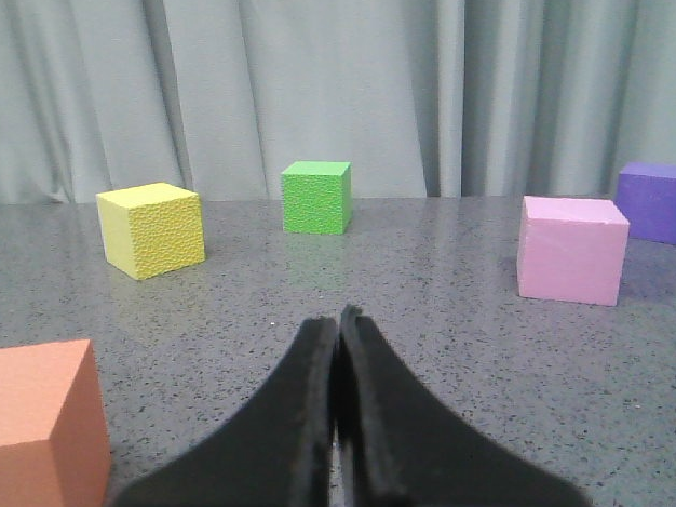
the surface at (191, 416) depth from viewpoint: 0.263 meters.
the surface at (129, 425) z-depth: 0.259 meters.
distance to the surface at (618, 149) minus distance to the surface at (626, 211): 0.163 meters.
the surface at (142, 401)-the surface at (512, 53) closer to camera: The surface at (142, 401).
